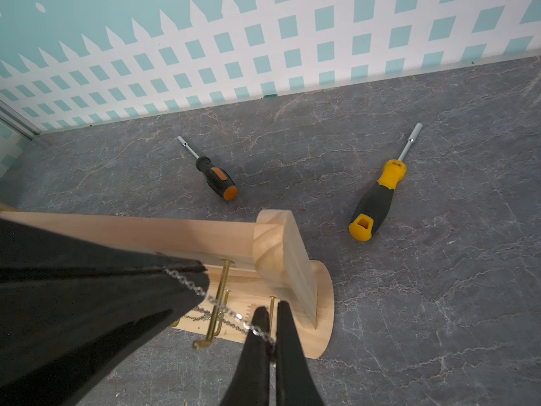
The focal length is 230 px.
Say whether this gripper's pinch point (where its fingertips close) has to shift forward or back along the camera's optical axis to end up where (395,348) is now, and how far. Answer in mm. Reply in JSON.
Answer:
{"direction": "forward", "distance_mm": 124}

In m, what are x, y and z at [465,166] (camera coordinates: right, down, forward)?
(0.249, -0.044, 0.291)

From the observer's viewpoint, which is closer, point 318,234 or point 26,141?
point 318,234

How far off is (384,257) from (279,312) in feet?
0.689

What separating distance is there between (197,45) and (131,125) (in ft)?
0.775

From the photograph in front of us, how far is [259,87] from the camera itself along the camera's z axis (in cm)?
48.7

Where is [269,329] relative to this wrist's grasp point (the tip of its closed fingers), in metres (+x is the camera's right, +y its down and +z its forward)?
(-0.001, -0.004, -0.010)

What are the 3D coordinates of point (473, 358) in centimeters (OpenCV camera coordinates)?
(17.9, 12.8, 20.4)

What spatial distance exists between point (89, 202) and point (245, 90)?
375 millimetres

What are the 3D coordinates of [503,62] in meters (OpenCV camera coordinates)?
(0.372, -0.209, 0.357)

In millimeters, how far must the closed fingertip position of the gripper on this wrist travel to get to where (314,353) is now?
167

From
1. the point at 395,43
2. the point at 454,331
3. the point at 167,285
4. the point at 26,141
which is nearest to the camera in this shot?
the point at 167,285

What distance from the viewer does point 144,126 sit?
20.00 inches

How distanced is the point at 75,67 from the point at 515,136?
800 millimetres

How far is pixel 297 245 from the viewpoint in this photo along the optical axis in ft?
0.397

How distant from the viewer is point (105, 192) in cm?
43.3

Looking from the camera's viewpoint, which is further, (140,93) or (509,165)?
(140,93)

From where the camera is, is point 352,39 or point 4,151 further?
point 4,151

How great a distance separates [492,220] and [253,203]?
285 mm

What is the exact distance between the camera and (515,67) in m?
0.347

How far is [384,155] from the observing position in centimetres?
32.6

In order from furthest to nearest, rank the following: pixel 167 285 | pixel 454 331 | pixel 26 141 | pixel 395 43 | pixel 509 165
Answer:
pixel 26 141 → pixel 395 43 → pixel 509 165 → pixel 454 331 → pixel 167 285

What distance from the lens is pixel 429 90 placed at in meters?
0.365

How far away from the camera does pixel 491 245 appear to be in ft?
0.793

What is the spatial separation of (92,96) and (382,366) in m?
0.746

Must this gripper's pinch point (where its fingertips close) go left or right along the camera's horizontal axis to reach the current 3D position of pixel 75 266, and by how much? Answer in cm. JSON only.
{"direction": "left", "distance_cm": 5.4}

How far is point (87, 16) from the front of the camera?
405 millimetres
